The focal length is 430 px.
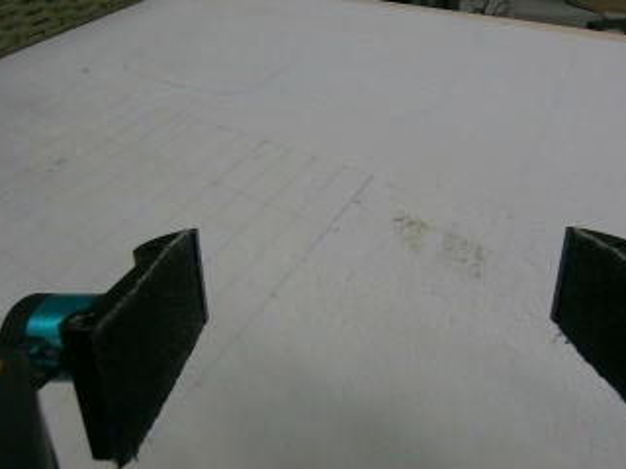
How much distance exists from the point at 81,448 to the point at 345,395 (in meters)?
0.09

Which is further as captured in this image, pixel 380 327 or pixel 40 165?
pixel 40 165

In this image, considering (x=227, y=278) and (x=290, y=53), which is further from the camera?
(x=290, y=53)

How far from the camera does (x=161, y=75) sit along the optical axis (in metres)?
0.36

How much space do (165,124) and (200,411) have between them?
21.3cm

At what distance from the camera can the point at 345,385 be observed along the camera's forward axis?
15.7cm

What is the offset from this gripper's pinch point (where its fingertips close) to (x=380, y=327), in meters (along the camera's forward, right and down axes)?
(0.061, 0.013, 0.032)

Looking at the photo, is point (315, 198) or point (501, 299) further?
point (315, 198)

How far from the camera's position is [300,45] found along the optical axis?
37.9 centimetres

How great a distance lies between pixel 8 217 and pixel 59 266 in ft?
0.20

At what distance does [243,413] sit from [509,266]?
0.13m

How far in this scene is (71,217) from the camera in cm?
23.8

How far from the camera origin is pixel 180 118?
305 millimetres

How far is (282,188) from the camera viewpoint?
0.789ft

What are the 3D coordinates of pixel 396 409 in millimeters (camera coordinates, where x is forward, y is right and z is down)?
(149, 30, 62)

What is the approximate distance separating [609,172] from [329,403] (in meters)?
0.20

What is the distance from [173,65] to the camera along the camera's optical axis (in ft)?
1.22

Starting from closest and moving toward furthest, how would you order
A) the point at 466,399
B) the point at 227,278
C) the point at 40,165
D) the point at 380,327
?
the point at 466,399
the point at 380,327
the point at 227,278
the point at 40,165

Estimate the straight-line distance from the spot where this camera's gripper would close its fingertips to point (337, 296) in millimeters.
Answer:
77

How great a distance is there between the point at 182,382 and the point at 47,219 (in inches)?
5.42

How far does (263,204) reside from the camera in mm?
232

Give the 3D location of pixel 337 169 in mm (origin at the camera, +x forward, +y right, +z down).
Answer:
(249, 15, -38)

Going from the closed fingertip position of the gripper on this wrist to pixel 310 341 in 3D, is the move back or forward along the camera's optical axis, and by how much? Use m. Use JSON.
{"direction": "forward", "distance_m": 0.059}

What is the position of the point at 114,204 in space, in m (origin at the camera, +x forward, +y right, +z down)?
(0.244, -0.111, -0.017)

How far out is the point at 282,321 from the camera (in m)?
0.18

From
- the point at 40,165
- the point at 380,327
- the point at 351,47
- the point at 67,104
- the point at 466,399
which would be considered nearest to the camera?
the point at 466,399

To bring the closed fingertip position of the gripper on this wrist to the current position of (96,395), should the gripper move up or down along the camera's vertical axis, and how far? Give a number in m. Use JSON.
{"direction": "down", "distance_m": 0.018}
